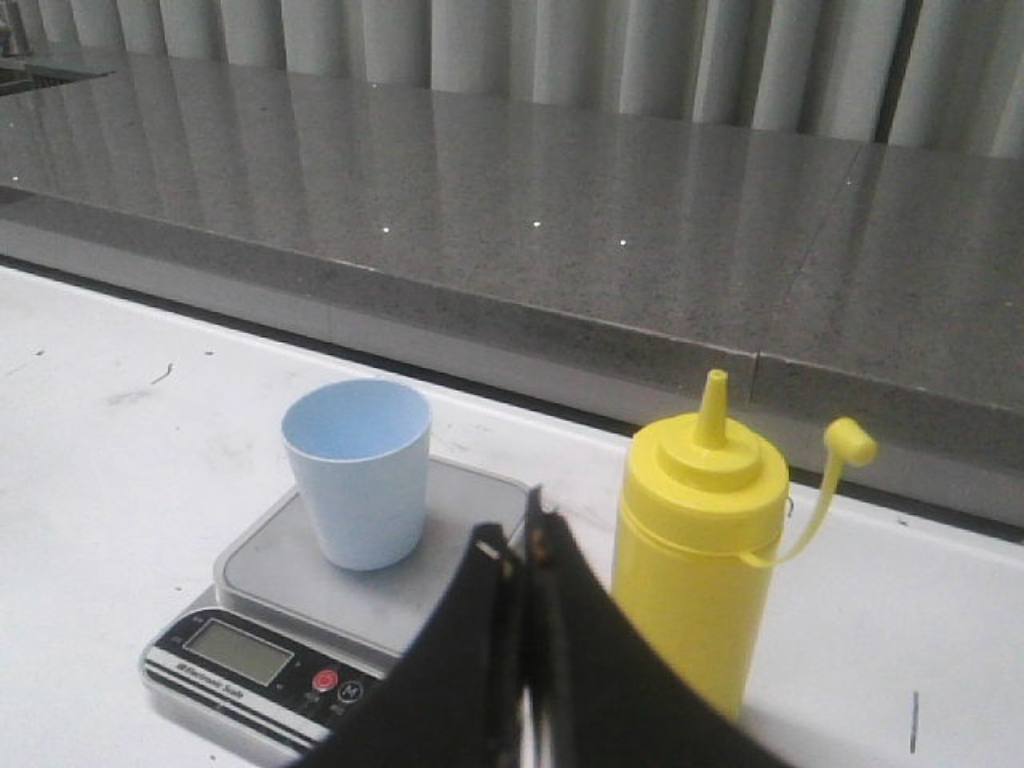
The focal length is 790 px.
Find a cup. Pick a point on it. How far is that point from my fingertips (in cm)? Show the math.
Where the fingertips would meet: at (527, 581), depth ≈ 11.7 cm
Cup: at (357, 432), depth ≈ 42.8 cm
Ahead = object depth − fingertip depth = 42.8 − 11.7 = 31.1 cm
Right of the fingertips ≈ -8.4 cm
Down from the fingertips ≈ 0.5 cm
Total distance = √(ahead² + right² + down²) = √(31.1² + (-8.4)² + 0.5²) = 32.2 cm
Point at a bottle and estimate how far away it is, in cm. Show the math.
Position in the image: (706, 487)
Edge pixels: (624, 480), (779, 563)
Size in the image = √((779 − 624)² + (563 − 480)²) = 176 px
Physical size ≈ 6.6 cm
Distance from the camera = focal length × physical size / size in the image = 790 × 6.6 / 176 = 29.6 cm
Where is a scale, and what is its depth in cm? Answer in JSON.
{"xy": [282, 647], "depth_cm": 40.0}
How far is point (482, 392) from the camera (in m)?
0.655
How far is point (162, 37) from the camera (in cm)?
150.2
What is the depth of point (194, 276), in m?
0.742
